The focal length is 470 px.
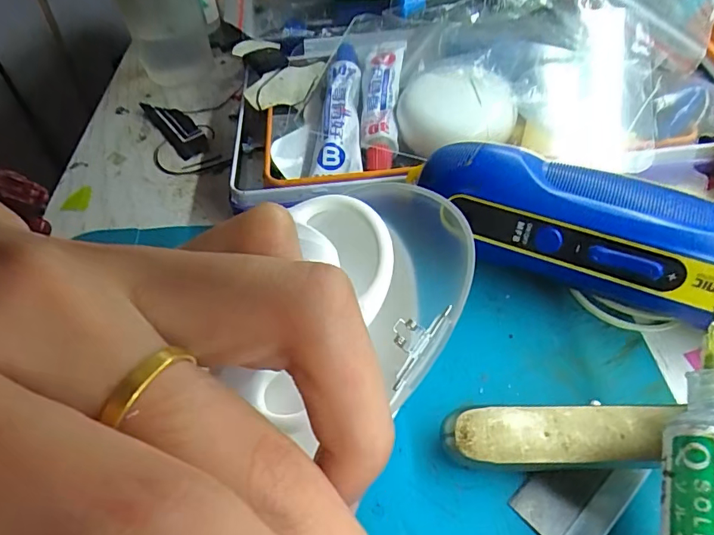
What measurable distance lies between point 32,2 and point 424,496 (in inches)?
25.72

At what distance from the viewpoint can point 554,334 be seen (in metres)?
0.145

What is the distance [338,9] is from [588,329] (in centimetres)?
19.6

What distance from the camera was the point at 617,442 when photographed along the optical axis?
0.349ft

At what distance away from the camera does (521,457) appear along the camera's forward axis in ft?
0.360

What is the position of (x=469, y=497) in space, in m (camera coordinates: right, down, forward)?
(0.028, 0.056, 0.116)

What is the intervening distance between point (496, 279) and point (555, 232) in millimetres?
27

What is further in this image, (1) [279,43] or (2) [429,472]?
(1) [279,43]

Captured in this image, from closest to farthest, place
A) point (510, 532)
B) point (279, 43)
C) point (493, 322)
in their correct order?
point (510, 532) < point (493, 322) < point (279, 43)

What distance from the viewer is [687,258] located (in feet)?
0.390

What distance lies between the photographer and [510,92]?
0.188 meters

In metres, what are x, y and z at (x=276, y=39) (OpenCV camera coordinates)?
(-0.039, -0.112, 0.232)

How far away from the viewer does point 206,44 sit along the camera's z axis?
27.0 cm

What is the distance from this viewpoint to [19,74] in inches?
23.18

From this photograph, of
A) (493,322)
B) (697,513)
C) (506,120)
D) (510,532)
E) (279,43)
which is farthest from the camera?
(279,43)

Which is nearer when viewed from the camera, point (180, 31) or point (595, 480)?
point (595, 480)

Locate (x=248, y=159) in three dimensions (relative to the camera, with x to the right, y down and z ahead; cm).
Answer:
(-4.9, -4.8, 21.1)

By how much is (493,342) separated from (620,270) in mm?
41

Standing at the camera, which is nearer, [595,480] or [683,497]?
[683,497]

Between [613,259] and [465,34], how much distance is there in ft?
0.455

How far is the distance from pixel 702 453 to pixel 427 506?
6.0cm

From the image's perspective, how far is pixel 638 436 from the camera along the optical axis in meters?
0.106

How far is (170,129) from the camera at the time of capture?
0.230 metres
